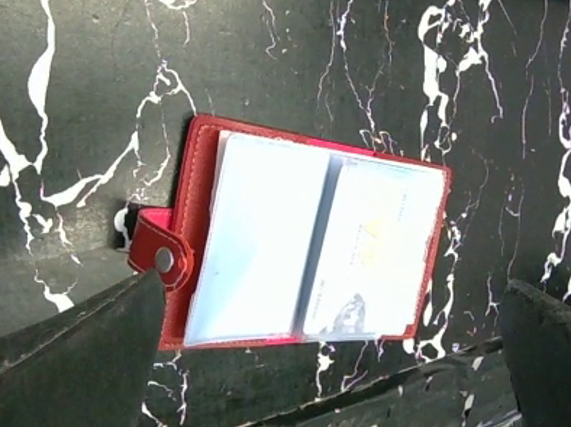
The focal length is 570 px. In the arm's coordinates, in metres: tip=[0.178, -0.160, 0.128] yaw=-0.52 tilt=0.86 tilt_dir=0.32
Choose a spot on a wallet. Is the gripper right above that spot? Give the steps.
Wallet: pixel (161, 239)
Spot straight below the gripper: (166, 202)
Error right in the picture ≈ -0.014 m
Error up in the picture ≈ -0.007 m
Picture right, in the arm's axes = (cos(yaw), sin(yaw)) = (cos(-0.52), sin(-0.52)) = (0.868, -0.497)
Picture up, in the arm's axes = (-sin(yaw), cos(yaw)) = (0.497, 0.868)
Move = error right × picture right + error up × picture up = -0.014 × (0.868, -0.497) + (-0.007) × (0.497, 0.868) = (-0.016, 0.001) m
New position = tip + move = (0.178, -0.160) + (-0.016, 0.001) = (0.162, -0.159) m
Distance to move = √((-0.016)² + 0.001²) = 0.016 m
Lined up (within 0.02 m)? 0.016 < 0.02, so yes
